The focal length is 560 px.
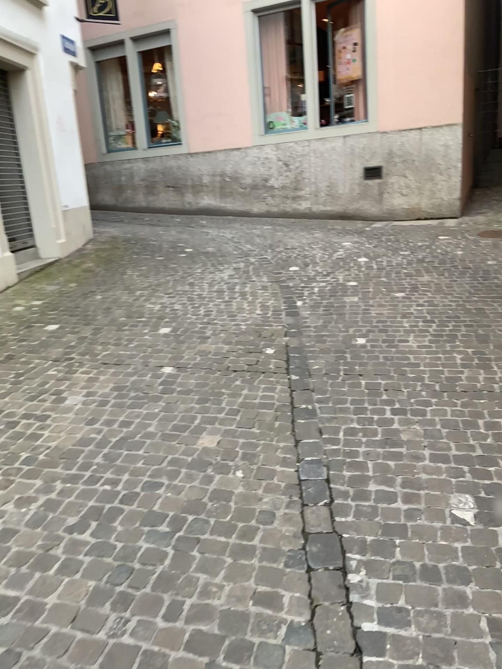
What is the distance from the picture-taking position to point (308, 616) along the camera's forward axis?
1.80 meters

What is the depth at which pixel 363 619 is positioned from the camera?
1.77 metres

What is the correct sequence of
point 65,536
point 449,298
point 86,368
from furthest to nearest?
1. point 449,298
2. point 86,368
3. point 65,536

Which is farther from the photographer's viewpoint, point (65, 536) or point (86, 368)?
point (86, 368)

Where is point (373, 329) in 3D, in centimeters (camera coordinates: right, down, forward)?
(91, 2, 412)

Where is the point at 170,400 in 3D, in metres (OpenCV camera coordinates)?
(-0.47, 0.43, 3.29)

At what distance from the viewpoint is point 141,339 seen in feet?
14.0

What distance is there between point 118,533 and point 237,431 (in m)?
0.88

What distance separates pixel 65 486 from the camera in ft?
8.25

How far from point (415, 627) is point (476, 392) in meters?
1.62

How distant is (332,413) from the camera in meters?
3.04

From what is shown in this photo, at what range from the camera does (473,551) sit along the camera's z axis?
1.97m

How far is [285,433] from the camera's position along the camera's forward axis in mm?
2865

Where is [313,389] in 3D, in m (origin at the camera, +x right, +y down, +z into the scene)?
(0.38, 0.37, 3.31)

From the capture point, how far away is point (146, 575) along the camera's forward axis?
6.53ft

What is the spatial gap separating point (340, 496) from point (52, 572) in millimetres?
1158

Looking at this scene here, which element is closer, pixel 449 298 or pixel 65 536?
pixel 65 536

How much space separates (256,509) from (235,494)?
0.14 metres

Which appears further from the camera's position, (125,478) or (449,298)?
(449,298)

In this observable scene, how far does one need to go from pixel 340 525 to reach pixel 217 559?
0.50m

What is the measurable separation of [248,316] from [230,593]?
115 inches

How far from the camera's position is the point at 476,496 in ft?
7.34

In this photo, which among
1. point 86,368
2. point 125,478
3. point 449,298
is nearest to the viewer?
point 125,478
